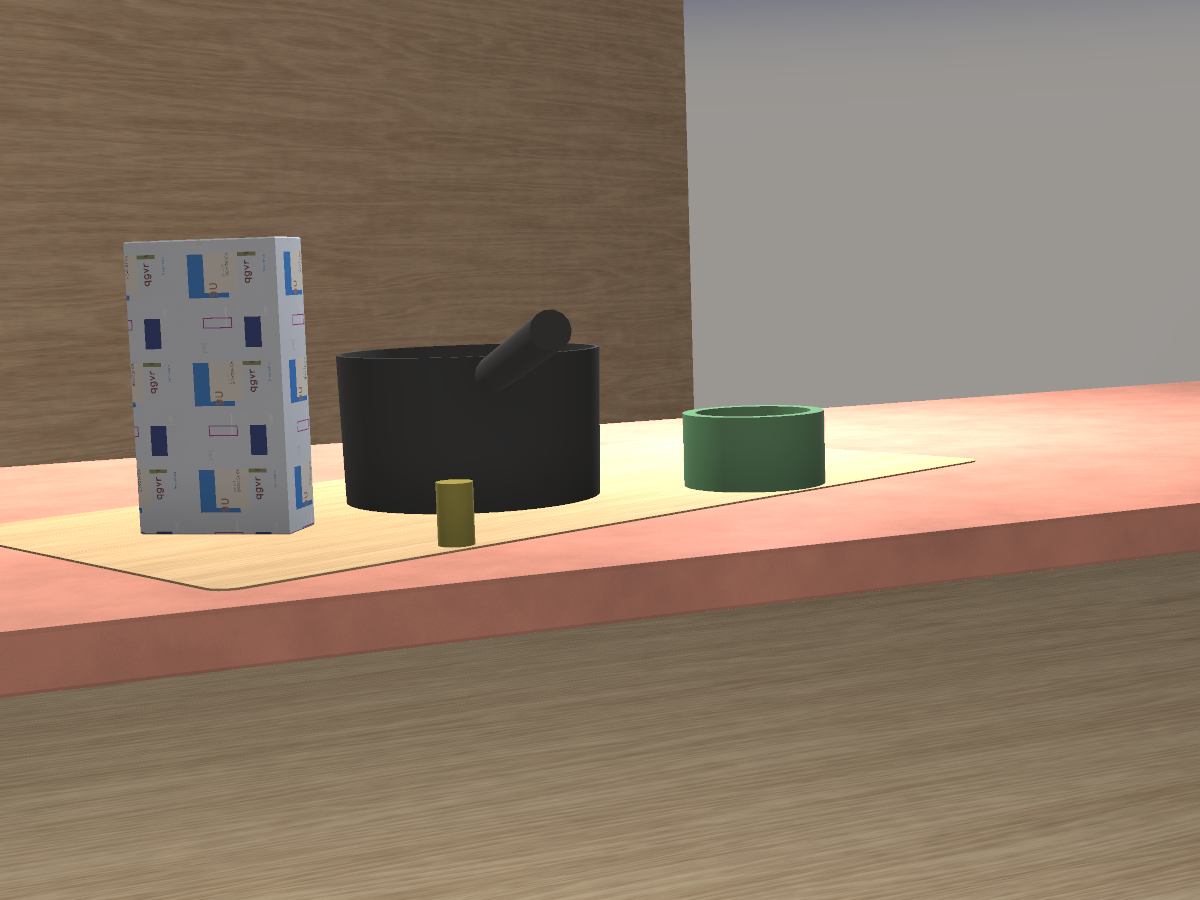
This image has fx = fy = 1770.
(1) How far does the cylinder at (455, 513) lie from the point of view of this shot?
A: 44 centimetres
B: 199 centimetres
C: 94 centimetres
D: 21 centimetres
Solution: C
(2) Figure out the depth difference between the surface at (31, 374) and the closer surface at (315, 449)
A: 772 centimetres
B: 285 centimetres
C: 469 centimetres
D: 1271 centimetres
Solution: B
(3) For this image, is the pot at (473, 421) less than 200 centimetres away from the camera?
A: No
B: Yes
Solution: B
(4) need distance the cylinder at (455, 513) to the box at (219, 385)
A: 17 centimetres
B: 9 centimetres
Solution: A
